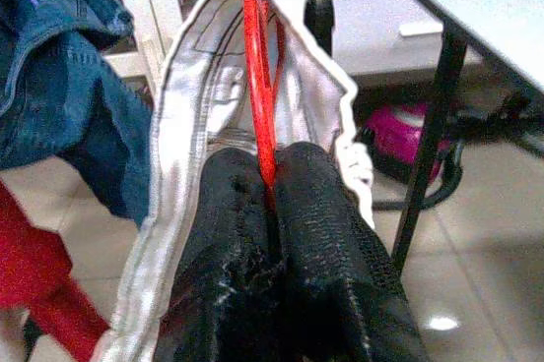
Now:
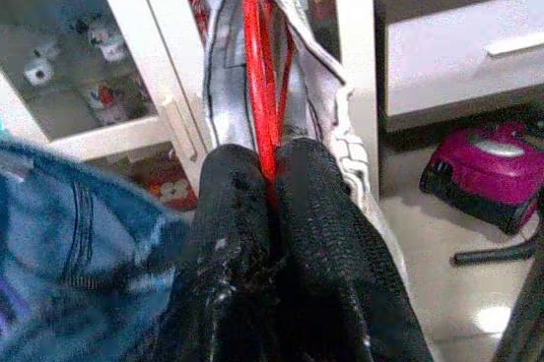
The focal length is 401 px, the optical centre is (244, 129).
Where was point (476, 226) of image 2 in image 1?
[390, 184]
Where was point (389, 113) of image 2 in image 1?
hidden
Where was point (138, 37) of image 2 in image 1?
out of view
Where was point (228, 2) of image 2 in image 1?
moved
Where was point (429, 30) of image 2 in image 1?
[354, 9]
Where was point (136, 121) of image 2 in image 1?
[120, 54]
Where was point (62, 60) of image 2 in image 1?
hidden
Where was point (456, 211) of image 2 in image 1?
[379, 175]
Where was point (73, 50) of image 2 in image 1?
out of view
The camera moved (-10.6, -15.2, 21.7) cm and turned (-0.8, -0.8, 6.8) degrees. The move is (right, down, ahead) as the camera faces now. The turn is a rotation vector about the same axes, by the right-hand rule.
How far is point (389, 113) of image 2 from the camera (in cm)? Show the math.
Match in image 1: hidden, so can't triangulate
Depth by eye ~ 88.4 cm
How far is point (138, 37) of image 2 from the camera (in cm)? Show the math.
Match in image 1: out of view, so can't triangulate
Depth by eye ~ 71.7 cm
